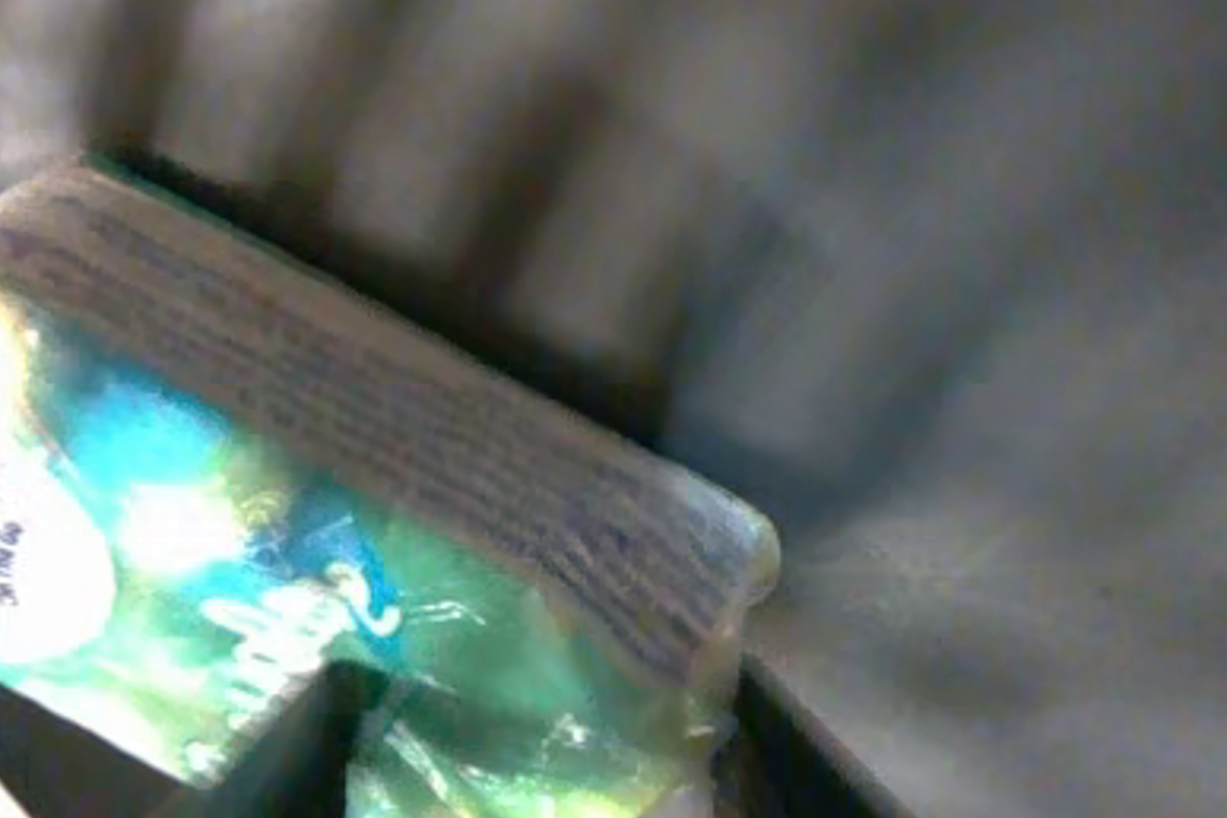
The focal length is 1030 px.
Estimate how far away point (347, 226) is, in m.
0.09
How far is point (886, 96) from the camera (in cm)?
7.6
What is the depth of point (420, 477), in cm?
8.4
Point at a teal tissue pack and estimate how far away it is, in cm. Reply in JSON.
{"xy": [223, 489], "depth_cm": 8.4}
